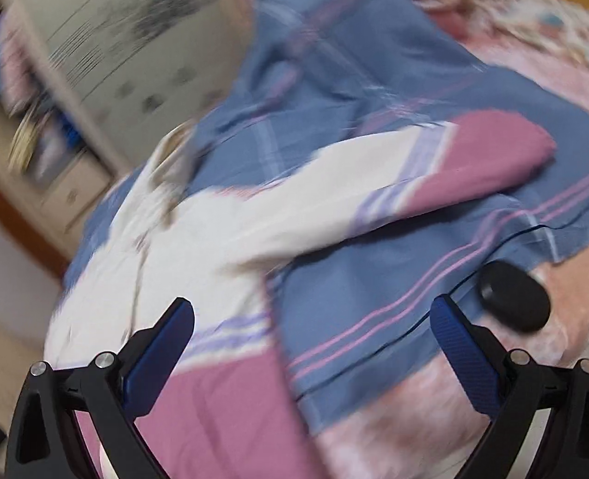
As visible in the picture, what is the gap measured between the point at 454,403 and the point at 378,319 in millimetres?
108

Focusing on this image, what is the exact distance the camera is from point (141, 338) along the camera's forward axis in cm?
8.3

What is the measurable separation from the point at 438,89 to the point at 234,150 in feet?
1.53

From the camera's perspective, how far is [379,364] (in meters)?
0.23

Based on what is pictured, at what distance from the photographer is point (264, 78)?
2.148 ft

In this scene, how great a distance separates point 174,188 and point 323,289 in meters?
0.40

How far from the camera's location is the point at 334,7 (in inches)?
18.14

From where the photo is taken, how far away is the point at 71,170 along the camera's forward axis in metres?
1.00

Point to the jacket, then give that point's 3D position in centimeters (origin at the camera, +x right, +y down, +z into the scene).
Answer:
(235,231), at (-8.1, -1.1, 38.7)

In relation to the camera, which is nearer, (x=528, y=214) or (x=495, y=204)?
(x=528, y=214)

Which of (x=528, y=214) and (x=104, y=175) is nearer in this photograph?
(x=528, y=214)

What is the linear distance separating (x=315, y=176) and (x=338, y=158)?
42 mm

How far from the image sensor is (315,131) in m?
0.53

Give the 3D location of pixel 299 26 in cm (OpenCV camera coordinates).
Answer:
(0.4, -45.8, 49.3)

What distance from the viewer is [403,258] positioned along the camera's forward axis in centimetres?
27.7

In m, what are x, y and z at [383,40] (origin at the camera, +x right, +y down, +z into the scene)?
(0.188, -0.426, 0.485)

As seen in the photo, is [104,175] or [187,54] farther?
[104,175]

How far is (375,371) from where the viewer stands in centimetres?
22.4
